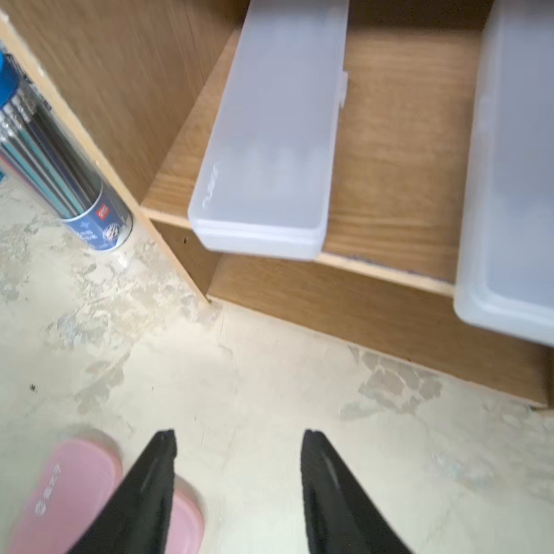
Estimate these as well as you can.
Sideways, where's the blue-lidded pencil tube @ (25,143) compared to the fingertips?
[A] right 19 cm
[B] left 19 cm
B
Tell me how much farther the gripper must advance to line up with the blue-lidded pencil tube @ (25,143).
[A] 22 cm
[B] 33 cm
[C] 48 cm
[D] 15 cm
A
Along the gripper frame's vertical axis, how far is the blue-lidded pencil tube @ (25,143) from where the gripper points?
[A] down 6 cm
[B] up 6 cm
B
